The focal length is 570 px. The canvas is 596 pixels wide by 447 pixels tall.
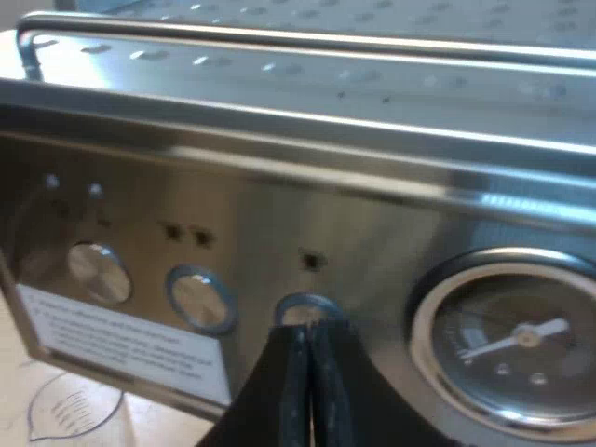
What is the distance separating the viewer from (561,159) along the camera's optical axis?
9.1cm

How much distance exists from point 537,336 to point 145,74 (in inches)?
3.88

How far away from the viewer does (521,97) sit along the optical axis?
10.6cm

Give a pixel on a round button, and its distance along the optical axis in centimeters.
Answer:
(300, 307), 12.7 centimeters

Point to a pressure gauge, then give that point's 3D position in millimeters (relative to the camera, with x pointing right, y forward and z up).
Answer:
(518, 346), at (41, 112, -22)

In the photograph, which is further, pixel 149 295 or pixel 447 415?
pixel 149 295

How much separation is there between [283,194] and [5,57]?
8.2 cm

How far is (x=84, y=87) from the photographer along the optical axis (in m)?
0.123

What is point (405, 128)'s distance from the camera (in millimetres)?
99

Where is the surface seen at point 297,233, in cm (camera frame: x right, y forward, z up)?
(-0.2, 11.7, 0.0)

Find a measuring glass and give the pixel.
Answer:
[70, 410]

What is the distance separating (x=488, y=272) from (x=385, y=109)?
3.5 centimetres

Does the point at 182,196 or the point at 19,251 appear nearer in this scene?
the point at 182,196

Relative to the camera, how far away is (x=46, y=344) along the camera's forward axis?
0.181 m

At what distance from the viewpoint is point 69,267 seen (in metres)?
0.154

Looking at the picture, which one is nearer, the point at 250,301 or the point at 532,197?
the point at 532,197

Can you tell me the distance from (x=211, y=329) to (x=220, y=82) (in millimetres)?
61

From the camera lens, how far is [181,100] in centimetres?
11.5

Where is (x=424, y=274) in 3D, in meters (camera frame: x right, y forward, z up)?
(0.023, 0.110, -0.008)

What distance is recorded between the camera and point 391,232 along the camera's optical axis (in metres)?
0.108
